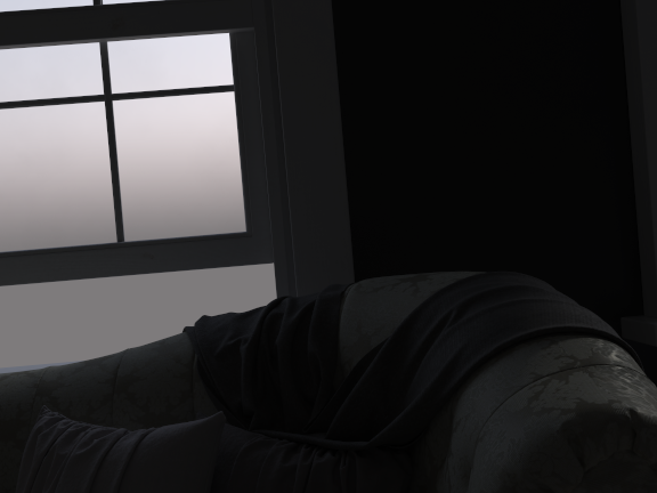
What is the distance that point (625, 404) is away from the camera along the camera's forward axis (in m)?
1.57

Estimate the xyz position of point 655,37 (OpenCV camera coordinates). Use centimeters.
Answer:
(100, -64, 312)

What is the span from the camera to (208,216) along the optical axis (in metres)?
3.16

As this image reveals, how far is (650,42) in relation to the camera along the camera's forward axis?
10.2 ft

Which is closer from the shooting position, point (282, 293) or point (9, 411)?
point (9, 411)

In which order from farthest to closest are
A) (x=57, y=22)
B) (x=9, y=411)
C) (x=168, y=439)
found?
(x=57, y=22), (x=9, y=411), (x=168, y=439)

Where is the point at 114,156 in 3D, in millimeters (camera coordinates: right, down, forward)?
(-661, -277, 3134)

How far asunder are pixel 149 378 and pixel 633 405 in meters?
1.34

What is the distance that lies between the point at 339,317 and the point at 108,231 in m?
1.01

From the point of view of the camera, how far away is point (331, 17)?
307 cm

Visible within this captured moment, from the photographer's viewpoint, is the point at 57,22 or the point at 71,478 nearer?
the point at 71,478

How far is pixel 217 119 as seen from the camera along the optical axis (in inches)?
124

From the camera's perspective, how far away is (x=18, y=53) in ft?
10.3

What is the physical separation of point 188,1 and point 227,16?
0.41 ft

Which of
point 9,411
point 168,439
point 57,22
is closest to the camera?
point 168,439

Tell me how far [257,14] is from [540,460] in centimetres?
193

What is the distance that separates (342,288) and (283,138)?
2.30ft

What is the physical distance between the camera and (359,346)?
2328 mm

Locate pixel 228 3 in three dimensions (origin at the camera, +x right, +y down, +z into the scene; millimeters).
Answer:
(-302, -734, 3081)

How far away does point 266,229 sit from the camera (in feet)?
10.3

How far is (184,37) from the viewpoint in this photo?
315 centimetres

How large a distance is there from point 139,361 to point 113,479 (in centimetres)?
50
